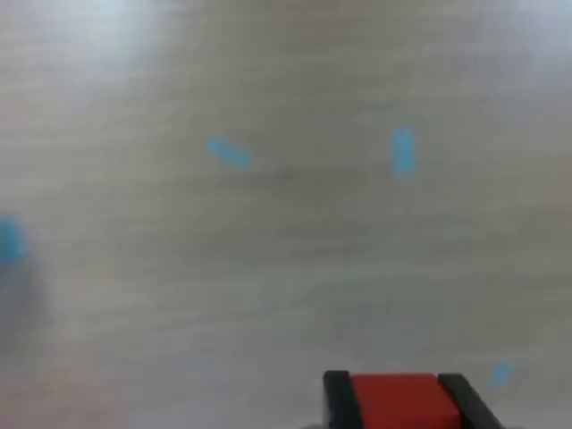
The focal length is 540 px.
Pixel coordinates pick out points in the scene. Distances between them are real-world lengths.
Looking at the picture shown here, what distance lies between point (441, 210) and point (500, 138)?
0.160 ft

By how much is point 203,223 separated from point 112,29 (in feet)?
0.35

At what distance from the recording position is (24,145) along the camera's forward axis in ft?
0.92

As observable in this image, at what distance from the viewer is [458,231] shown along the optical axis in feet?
1.00

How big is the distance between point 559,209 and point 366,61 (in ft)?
0.45

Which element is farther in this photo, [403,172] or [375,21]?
[403,172]

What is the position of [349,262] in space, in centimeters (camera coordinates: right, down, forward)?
(3.6, 2.6, 30.8)

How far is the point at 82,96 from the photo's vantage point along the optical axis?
27.5 cm

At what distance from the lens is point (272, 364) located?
0.32m

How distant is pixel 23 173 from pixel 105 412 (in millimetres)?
146

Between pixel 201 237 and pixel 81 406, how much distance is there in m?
0.13

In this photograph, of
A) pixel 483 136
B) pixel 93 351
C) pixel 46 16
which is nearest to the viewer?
pixel 46 16

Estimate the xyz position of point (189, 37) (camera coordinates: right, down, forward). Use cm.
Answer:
(-4.7, -8.8, 27.0)

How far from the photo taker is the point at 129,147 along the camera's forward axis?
283mm

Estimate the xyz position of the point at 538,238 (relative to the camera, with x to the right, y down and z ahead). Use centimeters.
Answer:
(14.2, 1.2, 31.0)

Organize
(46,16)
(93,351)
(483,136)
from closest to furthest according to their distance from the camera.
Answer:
(46,16) → (483,136) → (93,351)

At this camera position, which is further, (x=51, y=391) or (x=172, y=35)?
(x=51, y=391)

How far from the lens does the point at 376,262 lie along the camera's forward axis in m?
0.31

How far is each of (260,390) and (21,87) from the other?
0.21m

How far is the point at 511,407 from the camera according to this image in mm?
340

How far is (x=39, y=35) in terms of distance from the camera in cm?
26.6

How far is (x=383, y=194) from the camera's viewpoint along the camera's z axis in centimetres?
29.8

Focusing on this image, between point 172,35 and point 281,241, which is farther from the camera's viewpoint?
point 281,241
